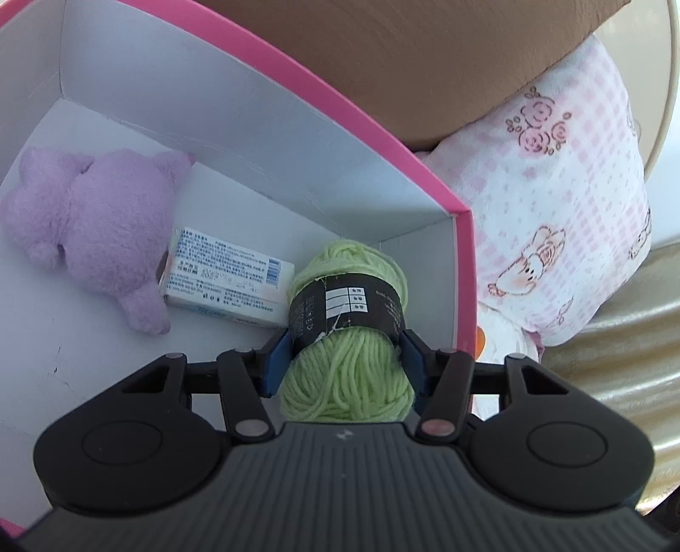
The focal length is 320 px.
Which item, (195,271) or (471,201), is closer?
(195,271)

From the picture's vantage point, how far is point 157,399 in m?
0.063

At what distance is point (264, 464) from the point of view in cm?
5.0

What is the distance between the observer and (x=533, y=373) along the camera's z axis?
0.260 feet

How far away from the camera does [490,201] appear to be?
30.4 cm

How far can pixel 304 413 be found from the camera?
0.128 metres

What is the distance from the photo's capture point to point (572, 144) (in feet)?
0.928

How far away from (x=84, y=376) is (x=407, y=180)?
0.218 m

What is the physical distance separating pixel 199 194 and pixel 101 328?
0.330 ft

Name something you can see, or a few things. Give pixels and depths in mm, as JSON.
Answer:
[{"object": "pink box", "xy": [463, 272], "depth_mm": 203}]

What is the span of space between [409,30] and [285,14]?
0.337 feet

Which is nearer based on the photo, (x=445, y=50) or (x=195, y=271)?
(x=195, y=271)

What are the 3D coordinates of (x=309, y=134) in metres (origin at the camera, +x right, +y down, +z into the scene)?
(-0.018, -0.069, 0.159)

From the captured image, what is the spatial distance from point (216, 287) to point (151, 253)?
0.139 ft

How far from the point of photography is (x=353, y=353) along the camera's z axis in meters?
0.130

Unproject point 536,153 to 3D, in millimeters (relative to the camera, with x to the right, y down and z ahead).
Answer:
(219, -127, 298)

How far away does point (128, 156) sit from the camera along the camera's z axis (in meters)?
0.127
